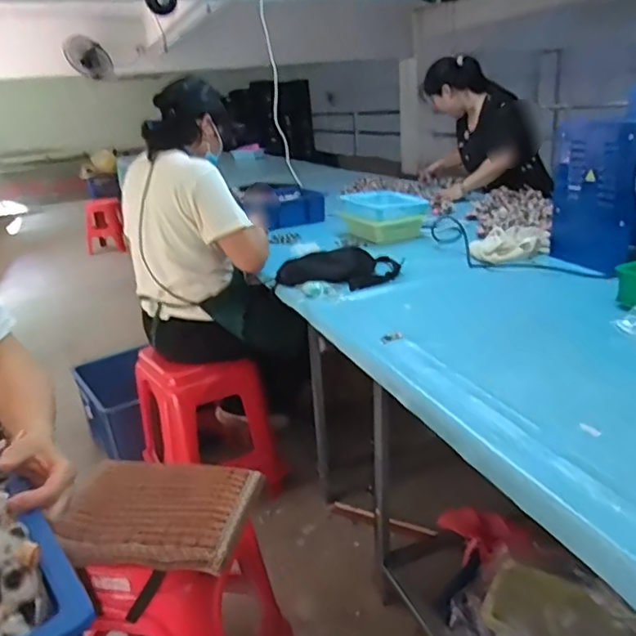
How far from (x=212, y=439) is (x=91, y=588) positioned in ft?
3.98

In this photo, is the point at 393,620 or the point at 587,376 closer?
the point at 587,376

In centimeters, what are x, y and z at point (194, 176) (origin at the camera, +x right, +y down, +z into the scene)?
(-32.6, -37.4, 150.4)

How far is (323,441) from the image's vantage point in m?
1.76

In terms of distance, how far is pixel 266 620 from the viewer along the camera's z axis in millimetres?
1234

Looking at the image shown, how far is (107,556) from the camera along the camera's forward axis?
3.061 ft

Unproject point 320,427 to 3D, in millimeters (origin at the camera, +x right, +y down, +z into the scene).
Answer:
(6, 342, 1764)

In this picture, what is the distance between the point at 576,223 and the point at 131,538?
4.123 ft

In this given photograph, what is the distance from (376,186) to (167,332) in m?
1.41

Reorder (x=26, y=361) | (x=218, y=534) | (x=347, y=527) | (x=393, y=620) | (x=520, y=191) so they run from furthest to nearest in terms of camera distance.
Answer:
1. (x=520, y=191)
2. (x=347, y=527)
3. (x=393, y=620)
4. (x=218, y=534)
5. (x=26, y=361)

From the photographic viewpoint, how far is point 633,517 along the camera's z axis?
591 millimetres

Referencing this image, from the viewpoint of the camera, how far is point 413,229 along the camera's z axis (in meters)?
1.75

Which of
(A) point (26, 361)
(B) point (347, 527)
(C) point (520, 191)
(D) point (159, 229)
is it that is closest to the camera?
(A) point (26, 361)

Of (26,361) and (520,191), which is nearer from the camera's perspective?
(26,361)

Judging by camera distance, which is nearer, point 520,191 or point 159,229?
point 159,229

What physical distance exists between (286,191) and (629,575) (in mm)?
2024

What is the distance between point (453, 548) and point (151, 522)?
90.9cm

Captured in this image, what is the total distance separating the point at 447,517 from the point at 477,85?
1799 mm

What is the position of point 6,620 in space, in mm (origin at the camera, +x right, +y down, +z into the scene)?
(-204, 197, 370)

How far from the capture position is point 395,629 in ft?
4.42

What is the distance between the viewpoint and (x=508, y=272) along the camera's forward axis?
141.0cm

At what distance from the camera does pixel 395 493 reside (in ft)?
5.21

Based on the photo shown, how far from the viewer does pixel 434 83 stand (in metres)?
2.59
